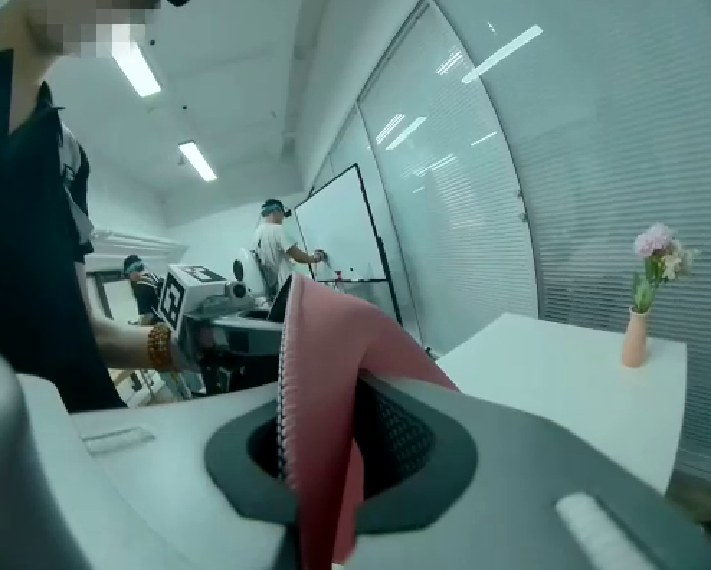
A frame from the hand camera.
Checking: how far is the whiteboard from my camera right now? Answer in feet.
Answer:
6.3 feet.
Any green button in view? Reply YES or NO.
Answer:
NO.
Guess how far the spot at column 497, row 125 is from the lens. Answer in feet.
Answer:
2.4 feet.
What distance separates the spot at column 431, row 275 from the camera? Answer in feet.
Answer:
5.3 feet.
